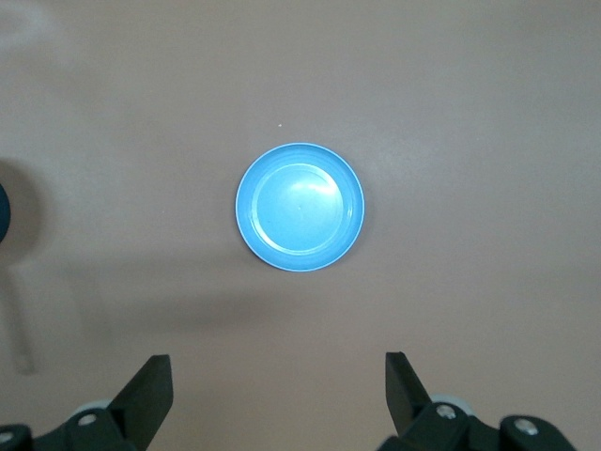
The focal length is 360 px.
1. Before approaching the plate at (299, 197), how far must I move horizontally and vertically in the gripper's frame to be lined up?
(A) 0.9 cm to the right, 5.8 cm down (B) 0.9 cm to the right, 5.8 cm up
B
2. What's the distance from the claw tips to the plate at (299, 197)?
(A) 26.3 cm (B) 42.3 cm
B
